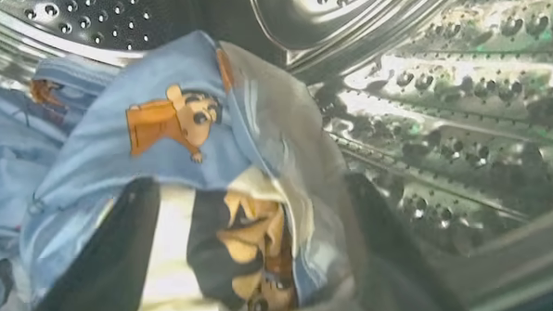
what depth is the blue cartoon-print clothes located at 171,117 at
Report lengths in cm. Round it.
21 cm

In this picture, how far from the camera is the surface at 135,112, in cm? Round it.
21 cm

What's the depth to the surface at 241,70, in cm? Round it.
22 cm

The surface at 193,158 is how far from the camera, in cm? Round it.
19 cm

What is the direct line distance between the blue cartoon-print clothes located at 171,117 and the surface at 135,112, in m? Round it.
0.02 m

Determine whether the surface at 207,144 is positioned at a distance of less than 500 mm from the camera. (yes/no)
yes

